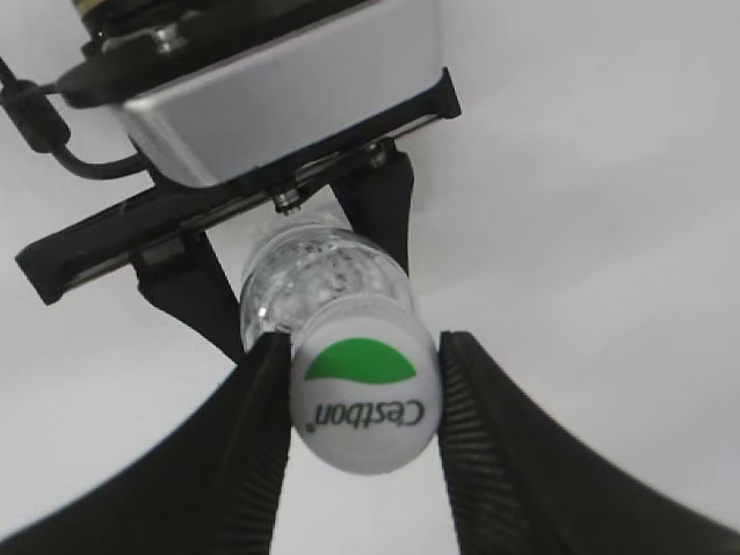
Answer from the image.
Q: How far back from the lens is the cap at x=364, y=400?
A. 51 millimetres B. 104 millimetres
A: B
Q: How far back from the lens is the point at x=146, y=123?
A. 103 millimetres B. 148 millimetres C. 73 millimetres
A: A
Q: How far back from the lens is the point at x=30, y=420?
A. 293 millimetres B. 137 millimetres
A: A
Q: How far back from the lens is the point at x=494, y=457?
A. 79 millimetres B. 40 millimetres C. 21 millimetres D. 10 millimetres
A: A
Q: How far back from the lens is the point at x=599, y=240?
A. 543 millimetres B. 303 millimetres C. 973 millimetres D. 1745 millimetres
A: B
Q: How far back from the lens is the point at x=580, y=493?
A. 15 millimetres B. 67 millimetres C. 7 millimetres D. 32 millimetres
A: B
